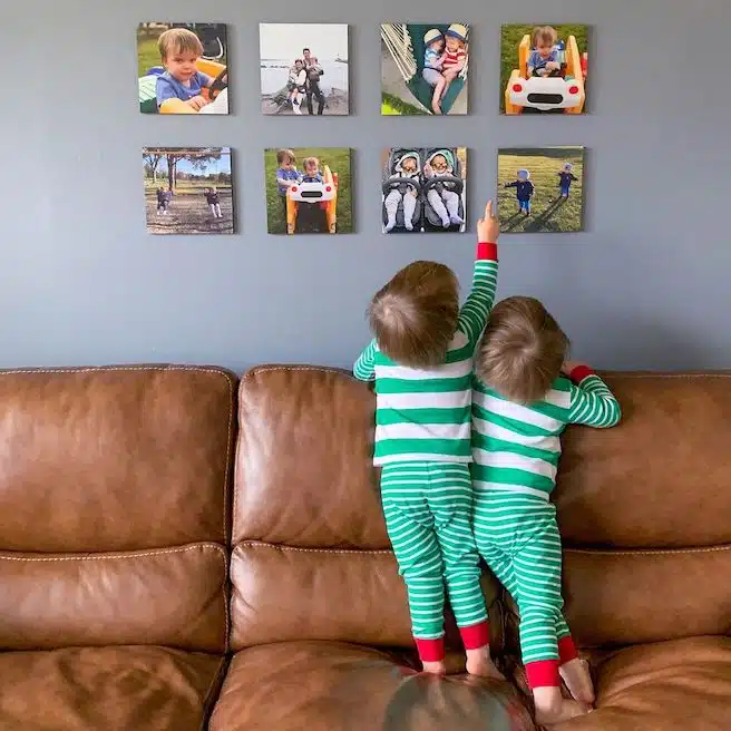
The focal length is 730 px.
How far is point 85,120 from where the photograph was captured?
1.83 meters

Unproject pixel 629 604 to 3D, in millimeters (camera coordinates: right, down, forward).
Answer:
(581, 527, 1607)

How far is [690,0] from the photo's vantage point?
186 centimetres

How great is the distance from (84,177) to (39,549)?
0.92m

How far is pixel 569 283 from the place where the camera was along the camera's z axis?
1.97m

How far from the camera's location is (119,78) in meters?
1.82

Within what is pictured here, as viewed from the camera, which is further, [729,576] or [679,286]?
[679,286]

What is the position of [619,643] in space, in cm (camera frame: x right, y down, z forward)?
(57, 62, 163)

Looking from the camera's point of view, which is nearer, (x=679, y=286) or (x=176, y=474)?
(x=176, y=474)

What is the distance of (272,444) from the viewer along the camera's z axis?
64.8 inches

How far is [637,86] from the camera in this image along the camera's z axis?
6.21 ft

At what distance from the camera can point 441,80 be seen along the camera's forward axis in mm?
1849

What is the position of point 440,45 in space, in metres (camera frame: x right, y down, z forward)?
(0.19, -0.81, 1.84)

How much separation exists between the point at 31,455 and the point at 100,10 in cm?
109

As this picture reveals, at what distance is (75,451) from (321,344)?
69 cm

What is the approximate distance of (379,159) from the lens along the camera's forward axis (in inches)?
74.2

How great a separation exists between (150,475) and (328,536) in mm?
418

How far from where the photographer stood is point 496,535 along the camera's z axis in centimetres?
158

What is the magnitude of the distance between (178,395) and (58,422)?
267 millimetres

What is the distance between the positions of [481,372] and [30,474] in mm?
1017

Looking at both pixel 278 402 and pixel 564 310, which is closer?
pixel 278 402
